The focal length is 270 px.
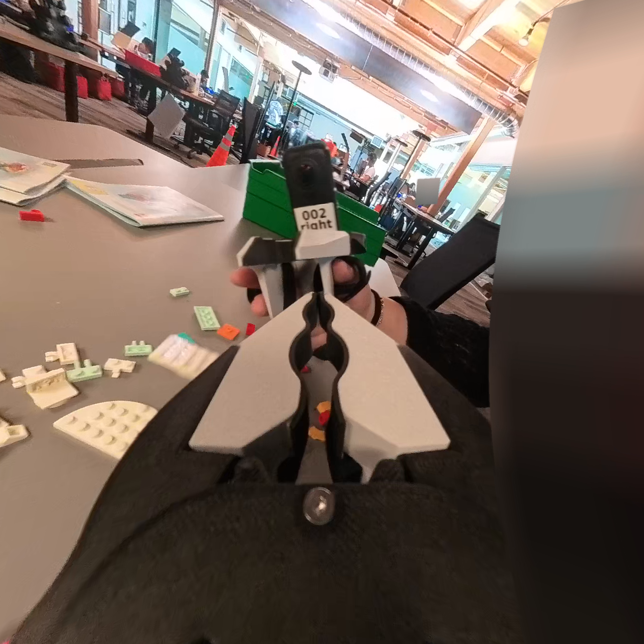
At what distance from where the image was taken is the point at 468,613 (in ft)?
0.13

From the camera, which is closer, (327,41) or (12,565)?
(12,565)

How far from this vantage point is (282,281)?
20.0cm

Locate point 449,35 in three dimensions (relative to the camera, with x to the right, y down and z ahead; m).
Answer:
(2.175, -4.891, 4.605)

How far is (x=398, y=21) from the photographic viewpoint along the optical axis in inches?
177.94

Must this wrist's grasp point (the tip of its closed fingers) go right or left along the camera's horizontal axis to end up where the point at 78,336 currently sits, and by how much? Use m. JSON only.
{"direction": "left", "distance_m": 0.174}

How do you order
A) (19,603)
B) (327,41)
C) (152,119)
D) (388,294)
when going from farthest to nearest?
(327,41) → (152,119) → (388,294) → (19,603)

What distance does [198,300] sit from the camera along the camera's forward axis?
28.2 cm

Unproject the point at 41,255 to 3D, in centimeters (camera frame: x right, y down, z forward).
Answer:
(-24.7, -5.9, 23.8)

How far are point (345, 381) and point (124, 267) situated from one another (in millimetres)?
291

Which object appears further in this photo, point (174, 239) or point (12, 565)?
point (174, 239)

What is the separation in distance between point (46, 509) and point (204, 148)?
5.35 meters

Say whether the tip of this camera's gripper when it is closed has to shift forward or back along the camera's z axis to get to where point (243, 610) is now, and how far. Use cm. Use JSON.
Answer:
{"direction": "back", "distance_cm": 11.3}

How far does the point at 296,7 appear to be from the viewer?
15.061 ft

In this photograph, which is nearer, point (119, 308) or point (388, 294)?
point (119, 308)

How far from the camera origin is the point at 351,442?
0.07 meters

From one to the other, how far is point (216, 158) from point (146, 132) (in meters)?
1.28

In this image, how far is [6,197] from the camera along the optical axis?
0.27 metres

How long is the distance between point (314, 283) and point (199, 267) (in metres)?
0.19

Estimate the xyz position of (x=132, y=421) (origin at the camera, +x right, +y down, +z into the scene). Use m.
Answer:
(-0.114, 0.060, 0.162)

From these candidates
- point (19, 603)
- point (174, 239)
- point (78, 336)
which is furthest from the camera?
point (174, 239)

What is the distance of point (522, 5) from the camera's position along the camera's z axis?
355.6 centimetres

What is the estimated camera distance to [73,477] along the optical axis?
0.13 meters

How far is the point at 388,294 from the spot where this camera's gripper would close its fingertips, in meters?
0.42

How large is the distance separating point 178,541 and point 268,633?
0.065ft

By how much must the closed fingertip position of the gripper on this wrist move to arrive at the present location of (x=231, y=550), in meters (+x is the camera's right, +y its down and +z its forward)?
(-0.015, 0.053, -0.108)
